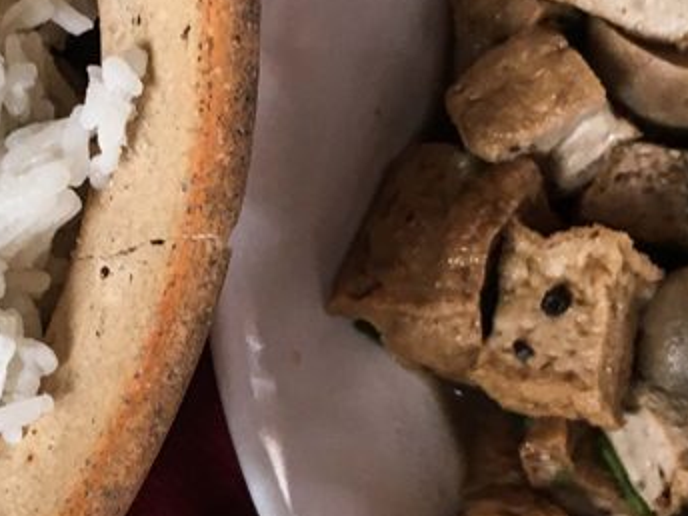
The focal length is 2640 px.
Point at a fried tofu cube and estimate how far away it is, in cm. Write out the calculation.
Location: (433, 253)
Edge pixels: (391, 351), (475, 159)
Size in the image = √((475 − 391)² + (351 − 159)²) = 210 px
True size ≈ 2.5 cm
Depth = focal length × true size / size in the image = 2640 × 2.5 / 210 = 31.4 cm
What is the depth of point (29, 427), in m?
0.275
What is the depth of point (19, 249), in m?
0.281
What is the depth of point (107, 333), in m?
0.272
